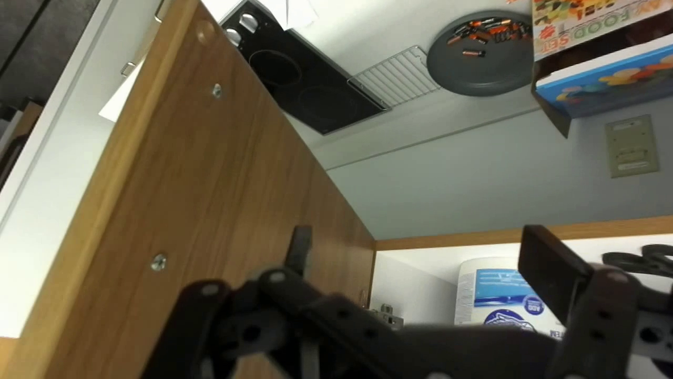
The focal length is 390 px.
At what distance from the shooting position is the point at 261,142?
28.1 cm

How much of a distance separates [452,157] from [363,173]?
0.327 meters

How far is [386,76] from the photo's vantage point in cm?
98.7

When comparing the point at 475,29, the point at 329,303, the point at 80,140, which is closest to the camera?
the point at 329,303

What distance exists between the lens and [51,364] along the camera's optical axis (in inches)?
5.69

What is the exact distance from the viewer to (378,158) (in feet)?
3.913

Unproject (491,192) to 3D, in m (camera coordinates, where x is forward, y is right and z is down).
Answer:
(0.854, 0.341, 0.005)

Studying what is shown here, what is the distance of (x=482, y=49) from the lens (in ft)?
2.691

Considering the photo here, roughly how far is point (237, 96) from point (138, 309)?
137 millimetres

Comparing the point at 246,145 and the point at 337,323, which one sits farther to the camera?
the point at 246,145

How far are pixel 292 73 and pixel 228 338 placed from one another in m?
0.987

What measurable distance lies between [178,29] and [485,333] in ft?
0.652

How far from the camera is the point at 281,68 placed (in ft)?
3.327

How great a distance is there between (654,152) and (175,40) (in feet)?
2.494

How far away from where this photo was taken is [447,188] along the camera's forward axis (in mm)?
952

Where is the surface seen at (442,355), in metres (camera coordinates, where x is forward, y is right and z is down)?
(0.083, 0.023, 0.036)

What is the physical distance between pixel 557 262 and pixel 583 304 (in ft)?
0.126

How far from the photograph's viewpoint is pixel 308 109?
1158mm

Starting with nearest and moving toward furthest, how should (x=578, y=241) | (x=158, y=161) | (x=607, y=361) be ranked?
(x=607, y=361), (x=158, y=161), (x=578, y=241)

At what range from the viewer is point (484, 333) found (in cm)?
9.4

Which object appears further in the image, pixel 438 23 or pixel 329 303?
pixel 438 23

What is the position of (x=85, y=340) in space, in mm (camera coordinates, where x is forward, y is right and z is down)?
(157, -102, 61)

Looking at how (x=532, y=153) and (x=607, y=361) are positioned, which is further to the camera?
(x=532, y=153)
